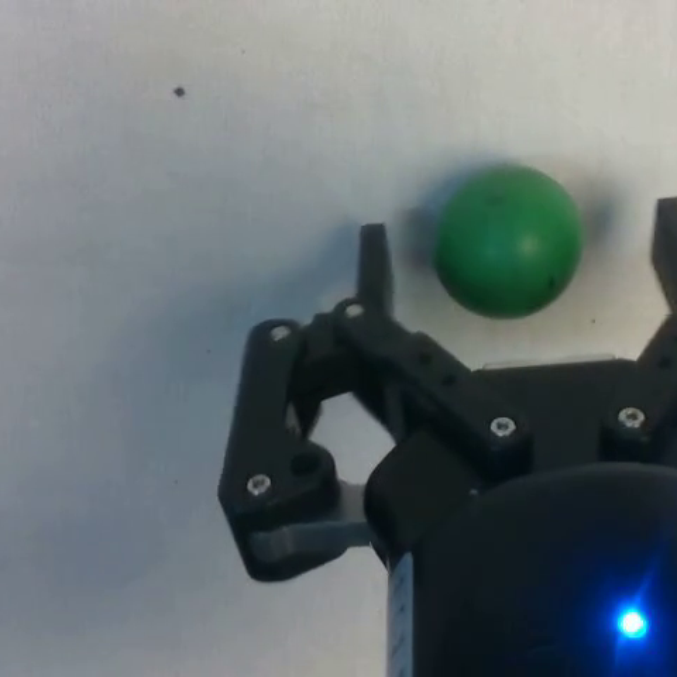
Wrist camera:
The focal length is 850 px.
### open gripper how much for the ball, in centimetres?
Around 4.1cm.

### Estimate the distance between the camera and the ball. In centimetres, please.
Around 22.9cm.

